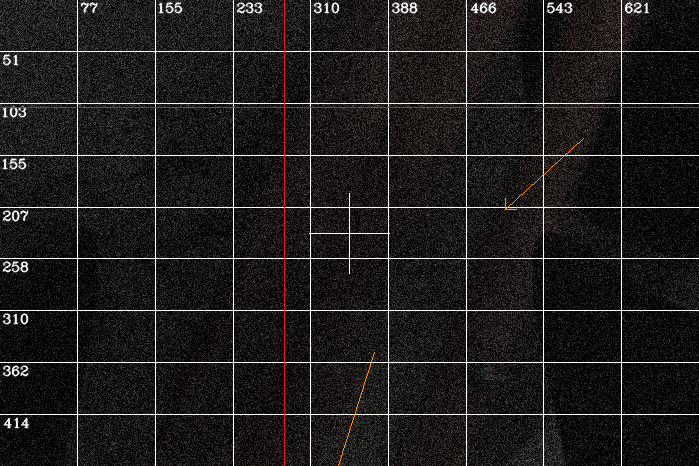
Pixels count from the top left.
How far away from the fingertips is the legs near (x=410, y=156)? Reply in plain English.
Around 2.4 cm, I'd say.
